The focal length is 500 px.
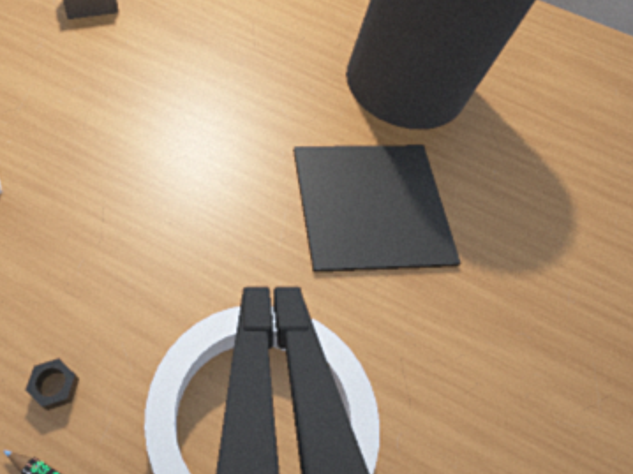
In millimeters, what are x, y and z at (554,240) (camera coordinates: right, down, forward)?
(137, 3, 320)

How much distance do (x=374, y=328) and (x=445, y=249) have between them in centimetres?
6.5

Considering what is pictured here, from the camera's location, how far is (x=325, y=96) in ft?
1.12

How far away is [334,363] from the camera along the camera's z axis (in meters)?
0.23

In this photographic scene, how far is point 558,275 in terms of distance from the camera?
0.31 meters

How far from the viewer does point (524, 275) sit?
30.3cm

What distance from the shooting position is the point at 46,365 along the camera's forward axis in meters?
0.21

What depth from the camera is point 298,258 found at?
10.87 inches

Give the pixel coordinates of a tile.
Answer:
(372, 208)

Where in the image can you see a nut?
(44, 372)

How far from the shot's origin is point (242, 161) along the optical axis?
0.30 meters

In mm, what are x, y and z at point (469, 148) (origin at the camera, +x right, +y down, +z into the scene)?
(96, -56, 343)

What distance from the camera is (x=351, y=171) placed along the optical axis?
1.011 feet
